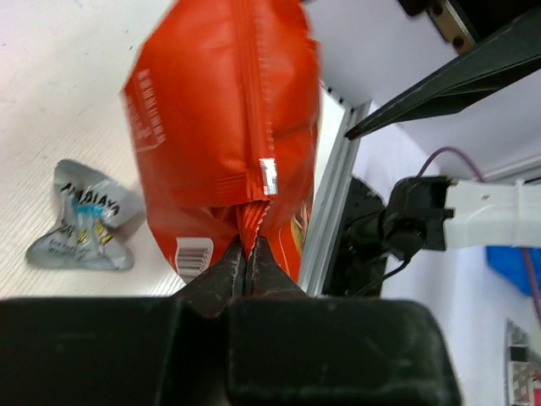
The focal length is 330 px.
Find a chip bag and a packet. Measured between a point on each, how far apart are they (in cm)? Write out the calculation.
Chip bag: pixel (222, 86), depth: about 11.8 cm
Packet: pixel (96, 205), depth: about 29.3 cm
Gap across the image: about 14.0 cm
Depth gap = 29.3 - 11.8 = 17.5 cm
Straight-line distance = sqrt(gap across the image^2 + depth gap^2) = sqrt(14.0^2 + 17.5^2) = 22.4 cm
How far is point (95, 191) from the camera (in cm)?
30.5
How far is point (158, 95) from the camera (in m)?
0.130
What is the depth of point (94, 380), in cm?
2.9
